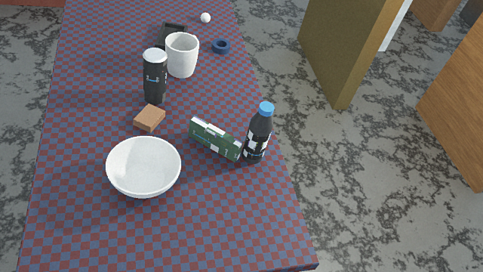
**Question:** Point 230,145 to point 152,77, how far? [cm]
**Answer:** 24

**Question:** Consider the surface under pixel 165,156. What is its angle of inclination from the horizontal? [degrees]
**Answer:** 56

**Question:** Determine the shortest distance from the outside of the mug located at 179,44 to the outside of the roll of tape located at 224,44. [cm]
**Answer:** 7

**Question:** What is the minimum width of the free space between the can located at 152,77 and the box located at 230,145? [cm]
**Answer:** 11

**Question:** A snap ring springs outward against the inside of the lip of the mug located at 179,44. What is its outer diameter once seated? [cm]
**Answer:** 8

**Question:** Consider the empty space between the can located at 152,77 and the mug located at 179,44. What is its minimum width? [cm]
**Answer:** 6

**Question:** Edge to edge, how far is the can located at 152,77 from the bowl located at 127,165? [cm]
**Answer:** 14

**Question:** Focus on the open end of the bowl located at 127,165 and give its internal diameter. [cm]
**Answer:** 13

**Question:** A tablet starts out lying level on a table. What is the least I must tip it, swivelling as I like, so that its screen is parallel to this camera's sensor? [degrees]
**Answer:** 43

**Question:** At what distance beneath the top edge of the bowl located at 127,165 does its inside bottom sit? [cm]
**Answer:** 5

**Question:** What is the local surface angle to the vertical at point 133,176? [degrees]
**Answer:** 90

